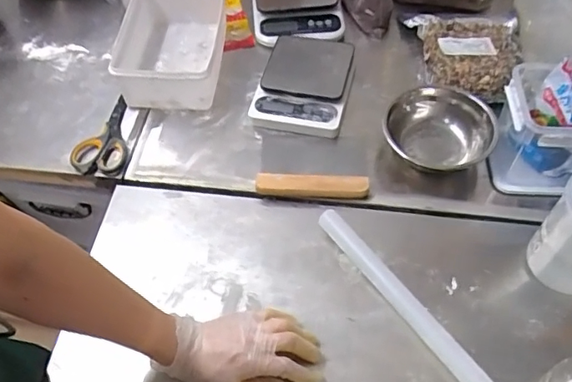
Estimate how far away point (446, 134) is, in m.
0.677
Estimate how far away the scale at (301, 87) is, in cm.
78.9
